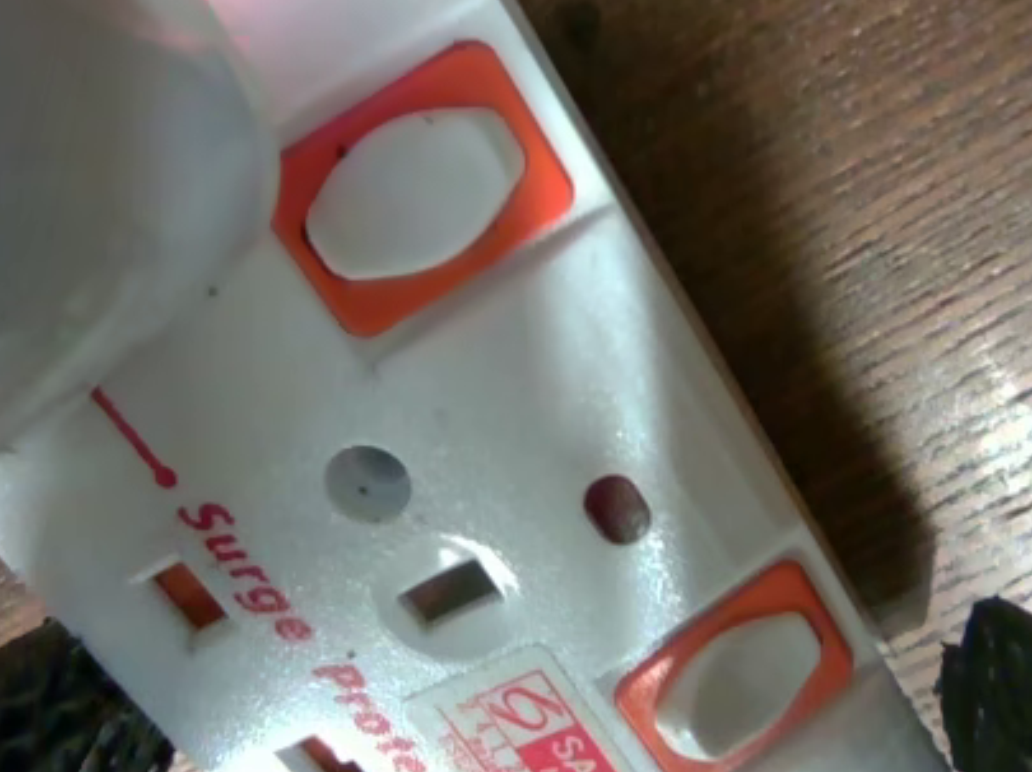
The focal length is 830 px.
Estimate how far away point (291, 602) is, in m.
0.07
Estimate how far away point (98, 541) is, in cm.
7.3
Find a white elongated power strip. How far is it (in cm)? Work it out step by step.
Position in the image: (403, 526)
Endpoints: (51, 608), (657, 261)
Size in the image = sqrt((657 - 51)^2 + (608 - 261)^2) = 698 px
Physical size ≈ 6.4 cm
Depth = focal length * physical size / size in the image = 830 * 6.4 / 698 = 7.6 cm
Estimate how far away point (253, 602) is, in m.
0.07
